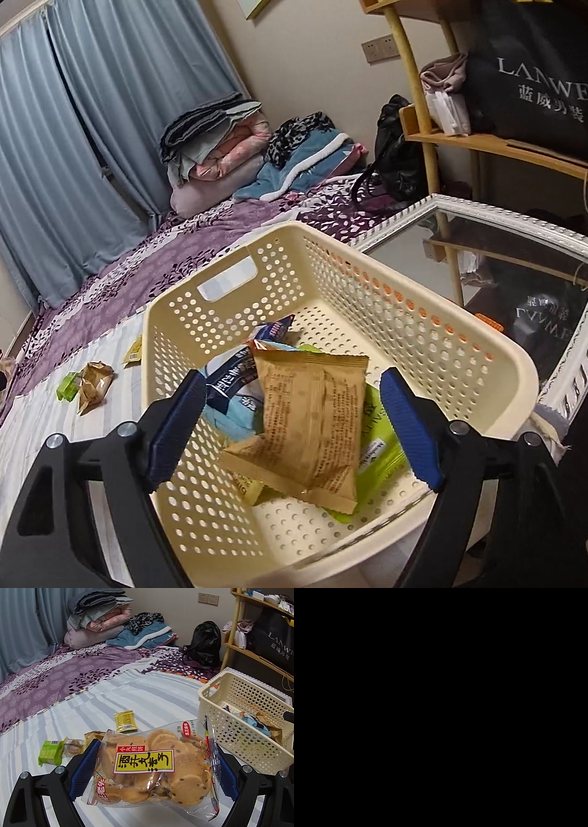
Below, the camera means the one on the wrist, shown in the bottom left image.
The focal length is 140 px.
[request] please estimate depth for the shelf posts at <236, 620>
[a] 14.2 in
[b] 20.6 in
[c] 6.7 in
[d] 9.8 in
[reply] [b]
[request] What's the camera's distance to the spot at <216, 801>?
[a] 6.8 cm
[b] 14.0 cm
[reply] [a]
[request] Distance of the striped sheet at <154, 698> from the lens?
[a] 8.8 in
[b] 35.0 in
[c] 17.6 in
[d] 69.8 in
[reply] [c]
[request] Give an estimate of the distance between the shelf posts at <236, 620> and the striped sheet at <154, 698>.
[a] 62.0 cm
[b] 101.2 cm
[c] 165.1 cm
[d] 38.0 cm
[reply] [a]
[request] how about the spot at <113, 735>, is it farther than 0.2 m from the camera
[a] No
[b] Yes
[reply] [a]
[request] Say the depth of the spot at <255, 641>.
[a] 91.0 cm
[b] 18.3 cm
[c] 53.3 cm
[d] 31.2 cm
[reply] [c]
